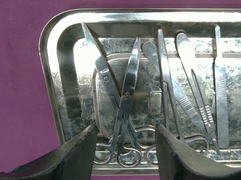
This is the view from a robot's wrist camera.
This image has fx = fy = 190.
[INFO] distance camera to the scissors at (123, 92) (metres): 0.175
[INFO] the steel tray at (49, 70) distance from lens (metres): 0.171
[INFO] point-to-point distance the spot at (61, 20)–the spot at (142, 54) (metres): 0.068
[INFO] camera-to-spot at (142, 54) distance (metres): 0.161
